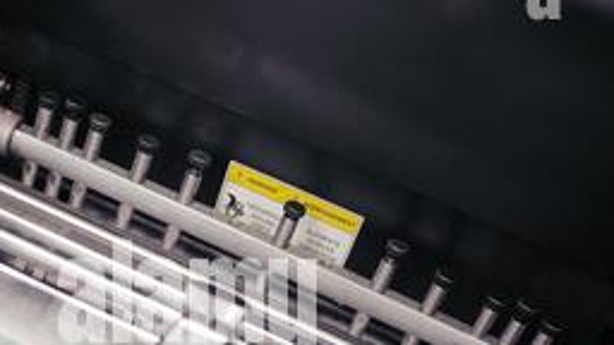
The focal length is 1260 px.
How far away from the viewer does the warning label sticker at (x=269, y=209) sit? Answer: Estimated at 92.3 cm.
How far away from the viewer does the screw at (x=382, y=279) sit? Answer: Estimated at 83.0 cm.
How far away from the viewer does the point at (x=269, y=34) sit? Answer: Estimated at 88.1 cm.
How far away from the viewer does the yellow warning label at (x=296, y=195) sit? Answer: Estimated at 91.2 cm.
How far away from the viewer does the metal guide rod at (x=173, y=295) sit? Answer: Estimated at 72.2 cm.
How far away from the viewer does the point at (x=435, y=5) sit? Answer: Estimated at 84.0 cm.
